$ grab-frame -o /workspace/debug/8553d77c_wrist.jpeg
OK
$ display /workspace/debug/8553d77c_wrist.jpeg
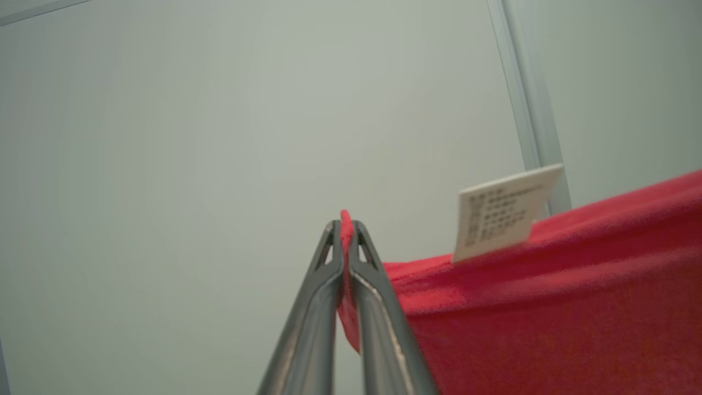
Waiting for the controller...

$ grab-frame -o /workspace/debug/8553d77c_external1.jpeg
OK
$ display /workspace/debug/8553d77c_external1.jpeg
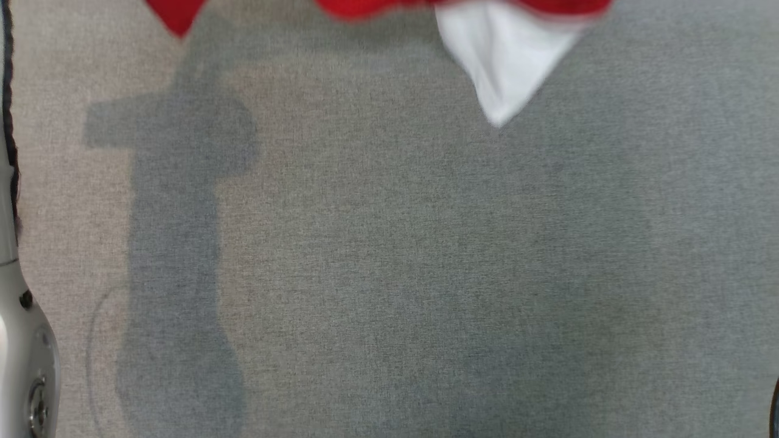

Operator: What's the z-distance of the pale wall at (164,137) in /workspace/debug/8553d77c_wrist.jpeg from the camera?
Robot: Approximately 17 inches
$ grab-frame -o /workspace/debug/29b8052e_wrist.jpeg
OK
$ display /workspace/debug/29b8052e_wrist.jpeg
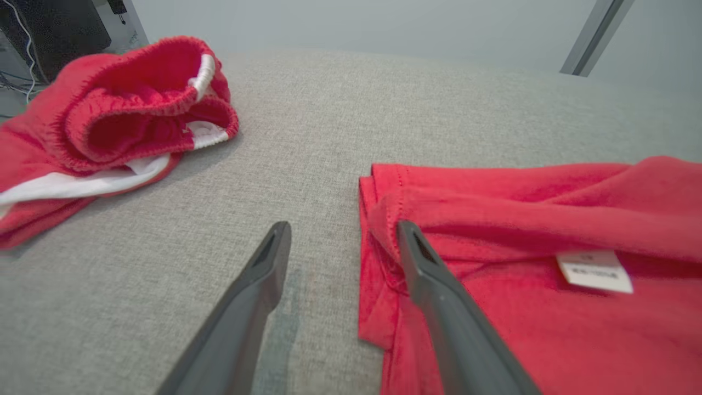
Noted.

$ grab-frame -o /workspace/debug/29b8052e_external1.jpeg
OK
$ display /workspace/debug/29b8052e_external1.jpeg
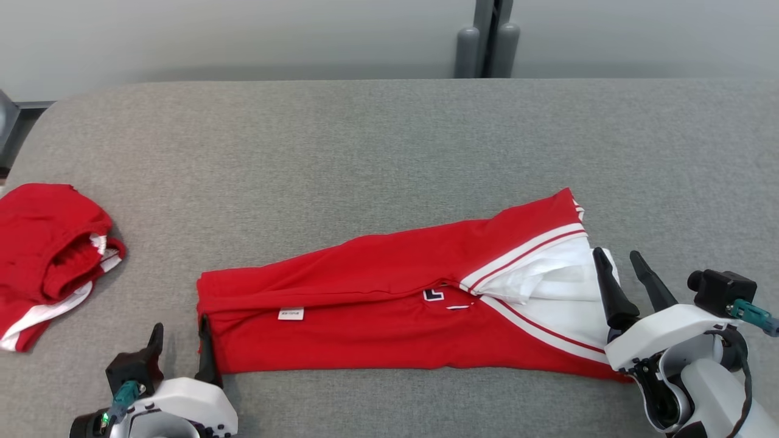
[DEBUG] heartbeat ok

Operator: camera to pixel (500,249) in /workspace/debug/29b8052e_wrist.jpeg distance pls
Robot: Approximately 5 inches
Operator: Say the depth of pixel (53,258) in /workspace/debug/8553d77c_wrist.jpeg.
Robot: Approximately 17 inches
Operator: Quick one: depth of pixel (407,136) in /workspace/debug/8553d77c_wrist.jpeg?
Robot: Approximately 17 inches
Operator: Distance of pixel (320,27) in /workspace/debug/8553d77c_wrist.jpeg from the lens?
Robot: Approximately 17 inches
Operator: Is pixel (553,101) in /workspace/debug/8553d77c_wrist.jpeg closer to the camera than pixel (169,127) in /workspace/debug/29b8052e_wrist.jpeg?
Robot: No
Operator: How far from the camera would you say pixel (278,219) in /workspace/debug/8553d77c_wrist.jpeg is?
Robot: Approximately 17 inches
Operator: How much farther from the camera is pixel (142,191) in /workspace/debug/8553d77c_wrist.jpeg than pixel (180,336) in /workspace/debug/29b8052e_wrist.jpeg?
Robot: 13 inches
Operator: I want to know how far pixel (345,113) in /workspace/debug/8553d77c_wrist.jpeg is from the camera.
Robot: Approximately 17 inches
